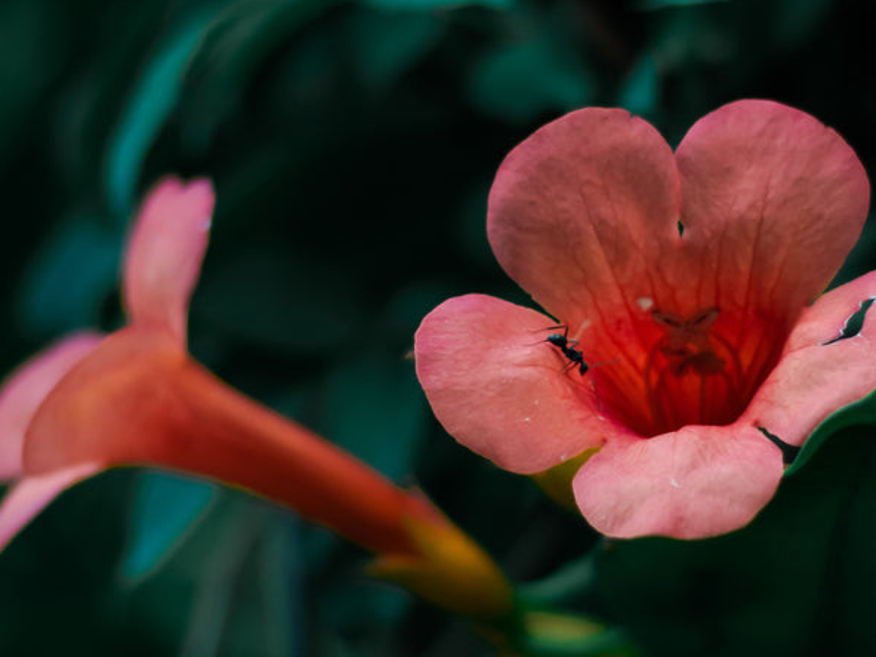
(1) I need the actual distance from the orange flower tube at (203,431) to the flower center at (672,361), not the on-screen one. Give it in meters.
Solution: 0.049 m.
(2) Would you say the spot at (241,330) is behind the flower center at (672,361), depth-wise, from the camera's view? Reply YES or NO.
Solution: YES.
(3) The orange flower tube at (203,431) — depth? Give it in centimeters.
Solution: 18.7 cm.
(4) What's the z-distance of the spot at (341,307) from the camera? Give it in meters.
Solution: 0.249 m.
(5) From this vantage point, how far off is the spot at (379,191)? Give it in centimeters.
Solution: 25.5 cm.
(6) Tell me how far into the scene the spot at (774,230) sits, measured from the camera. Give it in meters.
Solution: 0.163 m.
